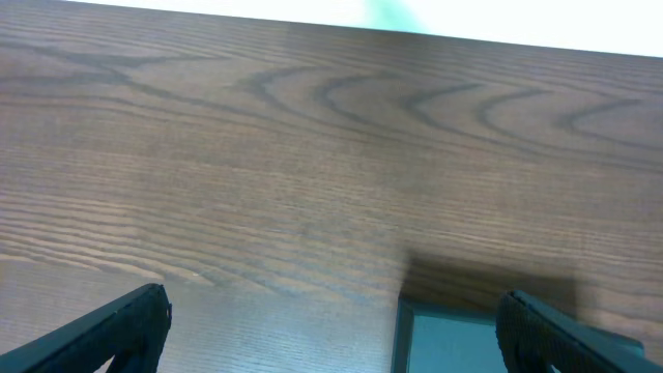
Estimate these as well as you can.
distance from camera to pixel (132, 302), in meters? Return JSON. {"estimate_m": 0.081}
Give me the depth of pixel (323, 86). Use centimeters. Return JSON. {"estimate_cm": 43.9}
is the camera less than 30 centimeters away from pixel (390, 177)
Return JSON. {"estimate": false}
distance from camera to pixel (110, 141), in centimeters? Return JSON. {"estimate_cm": 42.7}
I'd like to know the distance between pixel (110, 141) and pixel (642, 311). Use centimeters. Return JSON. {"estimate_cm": 66.9}
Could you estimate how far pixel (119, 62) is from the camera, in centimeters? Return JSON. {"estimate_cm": 44.9}
